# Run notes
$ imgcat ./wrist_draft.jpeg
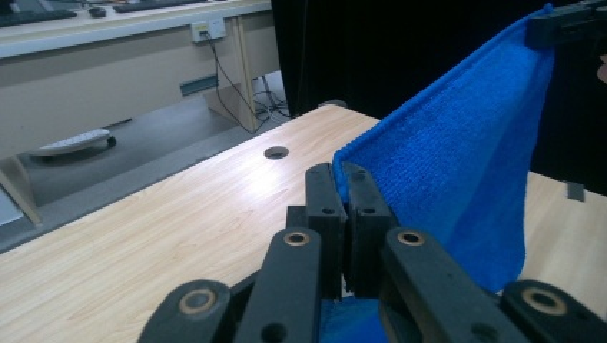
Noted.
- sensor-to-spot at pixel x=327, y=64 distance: 1.66 metres.
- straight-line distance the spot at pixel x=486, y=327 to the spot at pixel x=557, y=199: 0.56 metres.
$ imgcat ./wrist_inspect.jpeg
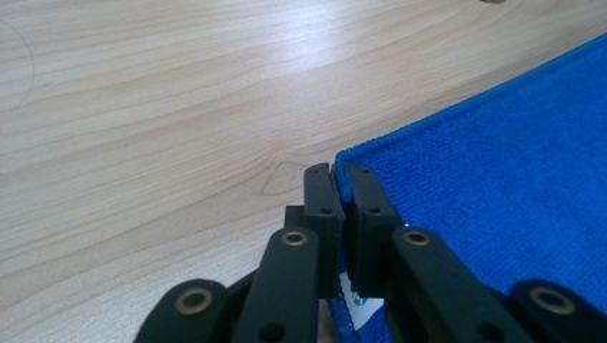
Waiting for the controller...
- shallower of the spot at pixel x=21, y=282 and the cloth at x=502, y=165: The spot at pixel x=21, y=282.
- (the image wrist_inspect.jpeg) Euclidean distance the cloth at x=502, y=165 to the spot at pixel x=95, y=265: 0.19 metres.
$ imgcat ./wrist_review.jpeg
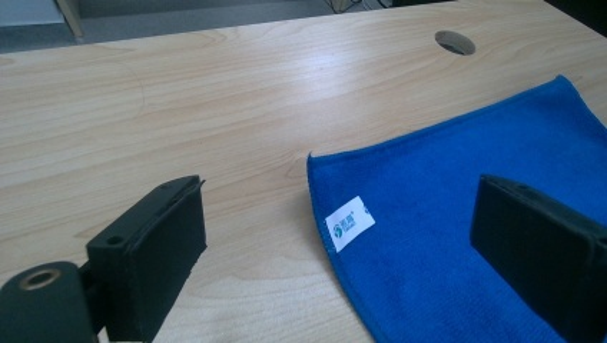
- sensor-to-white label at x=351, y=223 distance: 0.19 metres.
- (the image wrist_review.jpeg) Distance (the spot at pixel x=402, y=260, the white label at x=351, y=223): 0.04 metres.
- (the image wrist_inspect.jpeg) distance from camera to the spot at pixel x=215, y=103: 0.16 metres.
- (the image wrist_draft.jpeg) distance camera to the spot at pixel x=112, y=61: 1.30 metres.
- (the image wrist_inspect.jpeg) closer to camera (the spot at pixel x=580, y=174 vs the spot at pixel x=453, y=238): The spot at pixel x=453, y=238.
